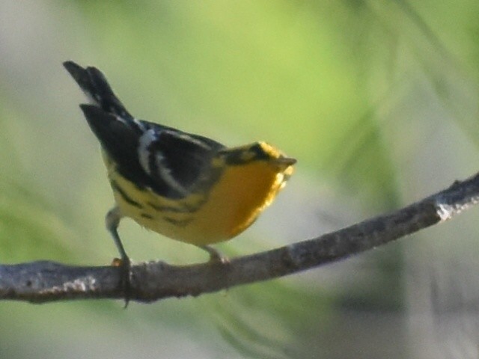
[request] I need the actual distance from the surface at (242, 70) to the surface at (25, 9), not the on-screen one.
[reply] 112 mm
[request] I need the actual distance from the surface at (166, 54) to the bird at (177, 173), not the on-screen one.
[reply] 54 mm
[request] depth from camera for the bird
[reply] 430 mm
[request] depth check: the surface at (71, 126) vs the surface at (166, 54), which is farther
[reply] The surface at (71, 126)
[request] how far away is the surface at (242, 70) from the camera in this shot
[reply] 412 mm
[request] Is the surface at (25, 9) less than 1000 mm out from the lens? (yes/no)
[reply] Yes
